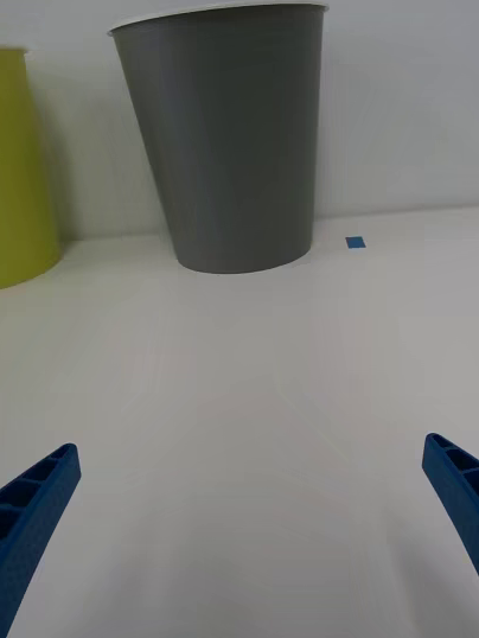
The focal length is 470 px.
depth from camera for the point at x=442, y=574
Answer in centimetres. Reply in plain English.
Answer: The estimated depth of the point at x=442, y=574 from the camera is 17.7 cm.
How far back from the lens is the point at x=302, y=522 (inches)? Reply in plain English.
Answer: The depth of the point at x=302, y=522 is 8.1 in.
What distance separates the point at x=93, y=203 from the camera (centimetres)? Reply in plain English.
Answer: The point at x=93, y=203 lies at roughly 63.0 cm from the camera.
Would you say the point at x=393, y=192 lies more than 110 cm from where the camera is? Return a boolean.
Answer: False
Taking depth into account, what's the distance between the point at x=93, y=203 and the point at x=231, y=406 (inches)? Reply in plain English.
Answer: Going straight from the point at x=93, y=203 to the point at x=231, y=406 covers 17.6 in.
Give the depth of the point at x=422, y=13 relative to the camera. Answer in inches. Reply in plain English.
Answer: Measured from the camera, the point at x=422, y=13 is 20.0 in away.
